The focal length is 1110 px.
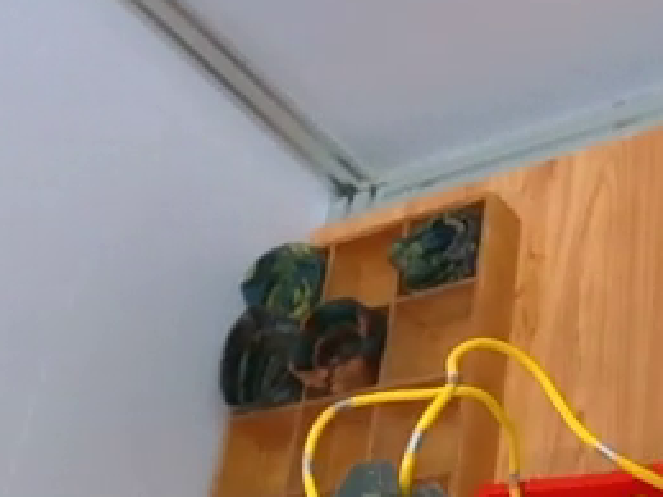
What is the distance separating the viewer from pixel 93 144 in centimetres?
95.8

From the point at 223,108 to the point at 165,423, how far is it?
12.63 inches

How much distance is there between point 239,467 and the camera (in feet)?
3.18

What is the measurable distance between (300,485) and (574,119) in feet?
1.40

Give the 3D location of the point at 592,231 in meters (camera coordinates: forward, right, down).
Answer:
(0.902, 0.215, -0.013)

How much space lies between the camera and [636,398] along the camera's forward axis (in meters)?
0.79

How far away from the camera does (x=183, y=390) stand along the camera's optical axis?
3.188 ft

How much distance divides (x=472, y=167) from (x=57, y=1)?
0.41 m

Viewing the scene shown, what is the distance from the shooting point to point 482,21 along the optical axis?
3.218 feet

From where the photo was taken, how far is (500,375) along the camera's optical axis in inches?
34.25

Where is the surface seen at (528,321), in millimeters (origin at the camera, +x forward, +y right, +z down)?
(895, 162, 60)

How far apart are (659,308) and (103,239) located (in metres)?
0.46

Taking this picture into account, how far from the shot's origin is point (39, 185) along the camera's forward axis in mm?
908

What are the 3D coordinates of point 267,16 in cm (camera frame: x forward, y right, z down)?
(102.9, -5.5, -20.6)

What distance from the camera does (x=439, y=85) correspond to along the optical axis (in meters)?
1.06

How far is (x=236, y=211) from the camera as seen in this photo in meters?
1.07

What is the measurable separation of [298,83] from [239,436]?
34.8 centimetres
